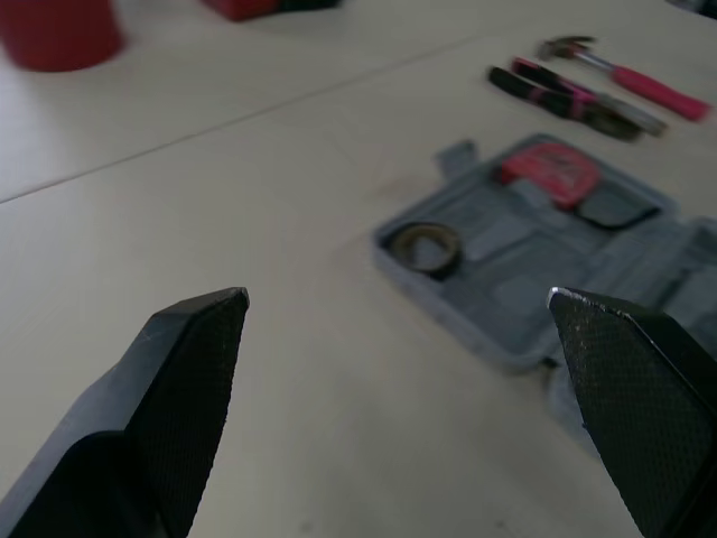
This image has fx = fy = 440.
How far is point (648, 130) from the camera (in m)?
0.404
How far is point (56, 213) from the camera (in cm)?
28.7
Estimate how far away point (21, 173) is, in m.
0.313
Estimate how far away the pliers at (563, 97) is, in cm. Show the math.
True size ≈ 15.2 cm
Opposite edges: (494, 67), (642, 131)
Size in pixels = sqrt((642 - 494)^2 + (131 - 67)^2) = 161 px
Distance = focal length * true size / size in pixels = 440 * 15.2 / 161 = 41.5 cm
